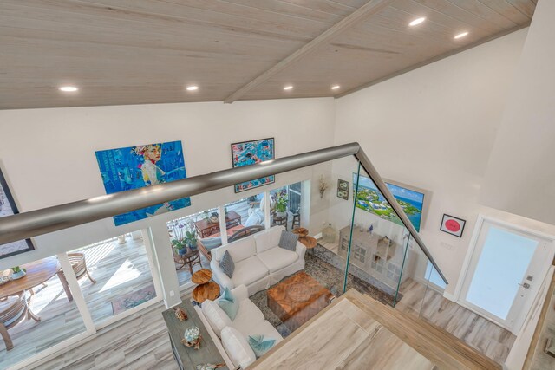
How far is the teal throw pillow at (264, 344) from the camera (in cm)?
316.9
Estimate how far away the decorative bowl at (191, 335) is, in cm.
315.0
